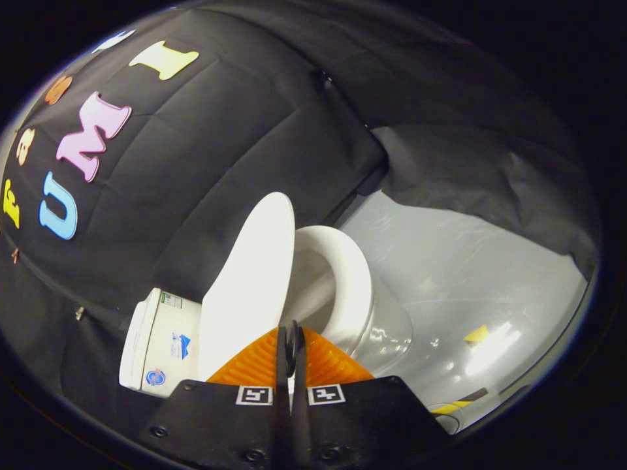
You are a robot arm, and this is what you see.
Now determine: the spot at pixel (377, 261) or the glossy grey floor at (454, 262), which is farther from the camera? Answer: the spot at pixel (377, 261)
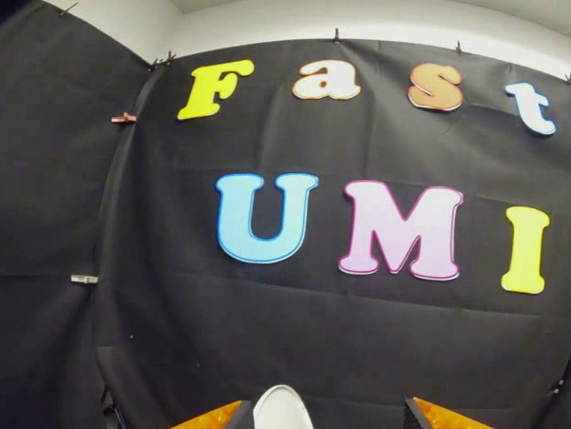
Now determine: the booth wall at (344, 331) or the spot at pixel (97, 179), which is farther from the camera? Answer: the spot at pixel (97, 179)
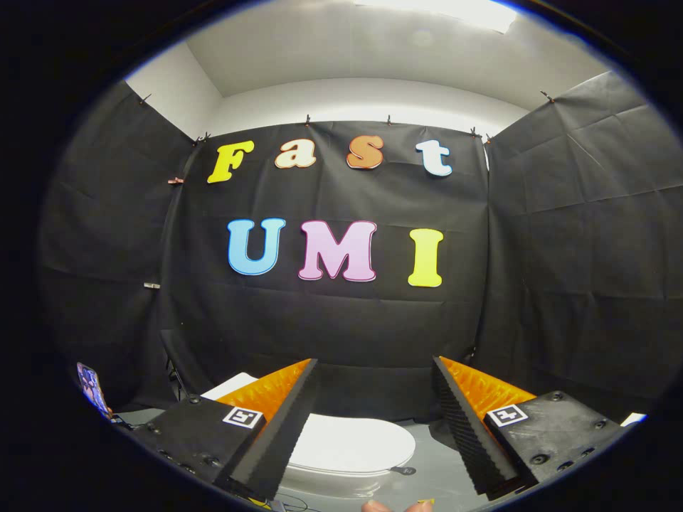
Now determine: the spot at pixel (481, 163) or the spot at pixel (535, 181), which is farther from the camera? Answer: the spot at pixel (481, 163)
